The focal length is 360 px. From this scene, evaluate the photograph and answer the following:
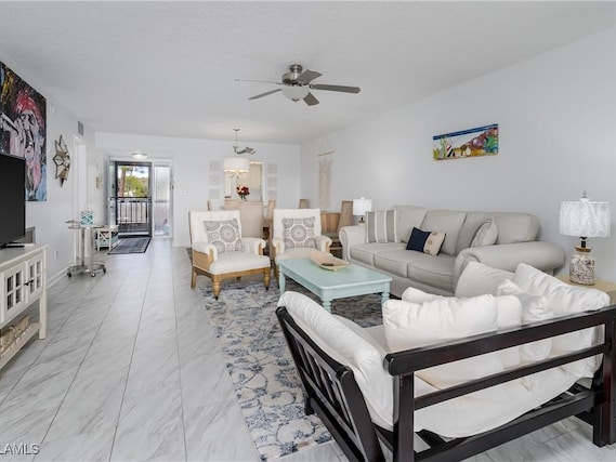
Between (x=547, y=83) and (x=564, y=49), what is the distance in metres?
0.30

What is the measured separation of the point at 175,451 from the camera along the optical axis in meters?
1.61

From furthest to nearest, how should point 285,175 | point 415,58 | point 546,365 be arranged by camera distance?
point 285,175, point 415,58, point 546,365

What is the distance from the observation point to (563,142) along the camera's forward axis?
3.21 meters

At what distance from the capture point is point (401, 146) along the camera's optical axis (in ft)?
17.6

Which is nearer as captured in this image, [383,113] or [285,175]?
[383,113]

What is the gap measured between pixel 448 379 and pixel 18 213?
123 inches

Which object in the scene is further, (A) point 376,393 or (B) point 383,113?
(B) point 383,113

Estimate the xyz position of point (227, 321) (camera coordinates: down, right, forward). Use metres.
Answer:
(0.83, -0.73, 3.26)

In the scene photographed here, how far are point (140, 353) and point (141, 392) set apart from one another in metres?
0.57

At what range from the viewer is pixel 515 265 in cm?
291

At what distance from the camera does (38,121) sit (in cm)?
399

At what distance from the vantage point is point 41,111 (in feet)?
13.5

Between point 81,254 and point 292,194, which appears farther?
point 292,194

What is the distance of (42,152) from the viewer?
4.10 meters

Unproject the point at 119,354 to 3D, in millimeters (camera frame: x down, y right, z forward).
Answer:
(889, -1356, 2589)

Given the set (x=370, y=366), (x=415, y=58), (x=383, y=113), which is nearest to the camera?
(x=370, y=366)

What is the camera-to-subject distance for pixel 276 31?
9.20ft

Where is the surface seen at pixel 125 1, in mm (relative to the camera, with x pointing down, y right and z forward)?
(-1532, -1220, 2398)

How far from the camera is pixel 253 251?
177 inches

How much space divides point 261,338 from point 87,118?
5315 mm

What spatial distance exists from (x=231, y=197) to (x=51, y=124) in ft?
15.1

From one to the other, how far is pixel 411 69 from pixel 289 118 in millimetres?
2778
